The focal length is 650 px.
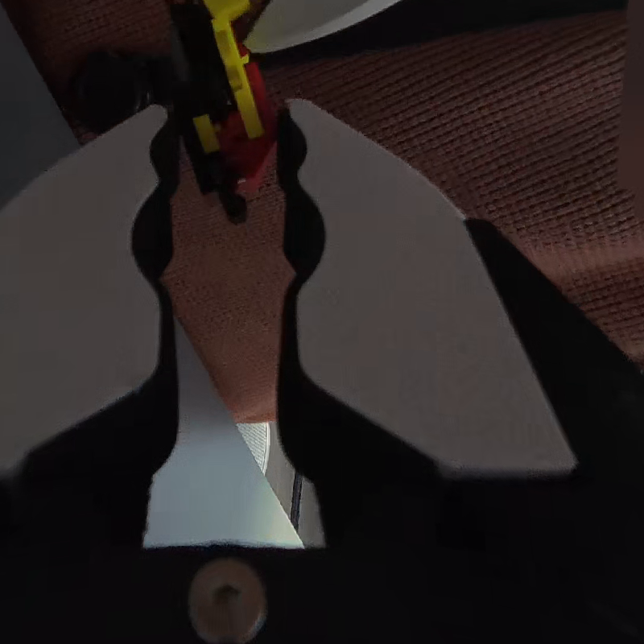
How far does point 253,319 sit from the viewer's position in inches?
11.34

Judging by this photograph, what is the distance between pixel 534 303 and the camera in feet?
0.284

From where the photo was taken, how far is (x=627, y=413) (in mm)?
77

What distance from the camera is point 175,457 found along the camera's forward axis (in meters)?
0.260

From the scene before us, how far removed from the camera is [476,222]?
97 mm

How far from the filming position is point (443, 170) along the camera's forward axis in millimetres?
226

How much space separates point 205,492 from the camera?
27.6 cm
